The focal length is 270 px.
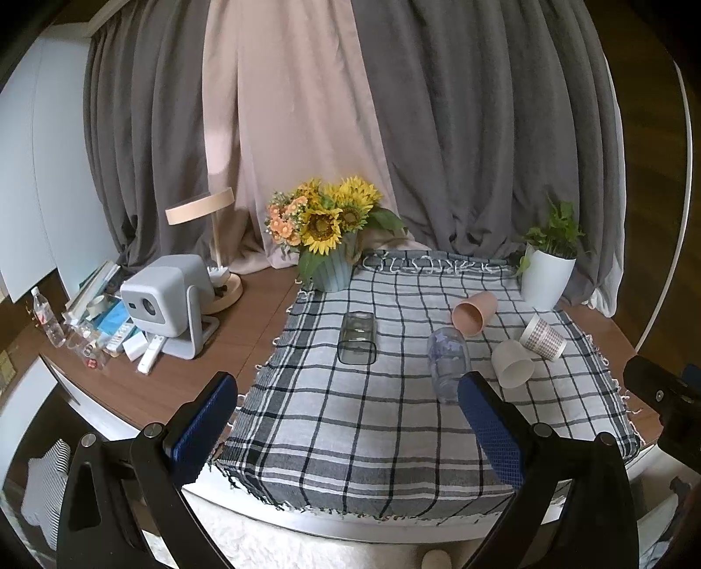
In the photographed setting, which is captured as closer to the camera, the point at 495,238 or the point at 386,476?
the point at 386,476

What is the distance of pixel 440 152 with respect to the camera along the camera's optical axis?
56.1cm

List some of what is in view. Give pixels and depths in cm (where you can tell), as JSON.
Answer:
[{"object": "clear round tumbler", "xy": [448, 363]}, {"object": "white cup", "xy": [511, 370], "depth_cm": 36.7}, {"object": "white projector", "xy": [169, 302], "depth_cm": 40.8}, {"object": "square grey glass", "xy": [357, 338]}, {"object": "lamp", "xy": [199, 208], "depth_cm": 48.7}, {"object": "sunflower vase", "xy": [329, 245], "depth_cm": 51.6}]

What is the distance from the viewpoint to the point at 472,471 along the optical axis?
27.4 centimetres

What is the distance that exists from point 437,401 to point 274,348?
0.32 m

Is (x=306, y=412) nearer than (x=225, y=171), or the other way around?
(x=306, y=412)

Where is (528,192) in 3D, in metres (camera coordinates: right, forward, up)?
(0.496, 0.577, 0.289)

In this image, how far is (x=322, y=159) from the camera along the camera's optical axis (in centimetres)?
63.2

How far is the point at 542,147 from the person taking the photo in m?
0.47

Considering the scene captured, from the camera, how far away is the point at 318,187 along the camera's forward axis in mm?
554

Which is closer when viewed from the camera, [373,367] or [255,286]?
[373,367]

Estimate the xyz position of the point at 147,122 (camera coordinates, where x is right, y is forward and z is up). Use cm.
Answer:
(-64.3, 54.3, 56.5)

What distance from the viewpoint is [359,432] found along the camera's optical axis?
0.35 metres

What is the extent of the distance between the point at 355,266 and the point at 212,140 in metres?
0.56

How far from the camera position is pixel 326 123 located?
1.874ft

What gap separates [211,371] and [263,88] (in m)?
0.68

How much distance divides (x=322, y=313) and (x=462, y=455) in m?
0.41

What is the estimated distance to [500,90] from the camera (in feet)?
1.33
